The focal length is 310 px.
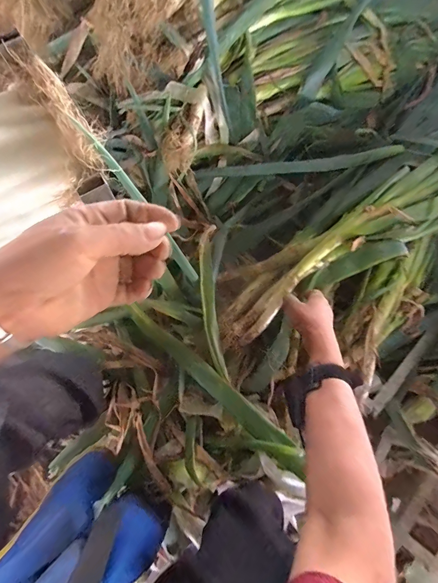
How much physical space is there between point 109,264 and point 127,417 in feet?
1.42

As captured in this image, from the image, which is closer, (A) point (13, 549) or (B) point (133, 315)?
(A) point (13, 549)

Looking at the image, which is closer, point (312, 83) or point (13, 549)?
point (13, 549)

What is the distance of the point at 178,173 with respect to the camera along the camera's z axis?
0.66 meters

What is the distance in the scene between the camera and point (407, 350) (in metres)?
0.70

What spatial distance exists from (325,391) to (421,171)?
57.3 centimetres

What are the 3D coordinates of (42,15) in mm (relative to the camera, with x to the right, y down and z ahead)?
(-434, -677, 749)

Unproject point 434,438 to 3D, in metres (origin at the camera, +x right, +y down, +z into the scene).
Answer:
(0.482, 0.329, 0.684)

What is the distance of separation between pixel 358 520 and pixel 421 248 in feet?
2.02

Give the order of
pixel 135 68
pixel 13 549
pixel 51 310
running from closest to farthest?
pixel 51 310 → pixel 13 549 → pixel 135 68

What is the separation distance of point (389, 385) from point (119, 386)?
1.860 feet

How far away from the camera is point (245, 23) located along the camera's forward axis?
68.8cm

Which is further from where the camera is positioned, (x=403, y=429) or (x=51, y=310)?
(x=403, y=429)

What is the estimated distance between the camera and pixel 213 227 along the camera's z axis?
637mm

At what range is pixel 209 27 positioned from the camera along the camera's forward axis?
659 millimetres

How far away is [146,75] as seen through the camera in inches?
26.87

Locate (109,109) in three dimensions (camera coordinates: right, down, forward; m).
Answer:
(-0.273, -0.455, 0.762)

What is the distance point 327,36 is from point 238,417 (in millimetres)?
882

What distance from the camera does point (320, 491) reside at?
0.928ft

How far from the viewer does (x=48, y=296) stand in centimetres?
19.6

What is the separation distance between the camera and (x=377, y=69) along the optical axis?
76.0 cm

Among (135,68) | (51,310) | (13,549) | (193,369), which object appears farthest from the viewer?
(135,68)

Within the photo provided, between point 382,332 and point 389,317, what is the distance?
1.98 inches
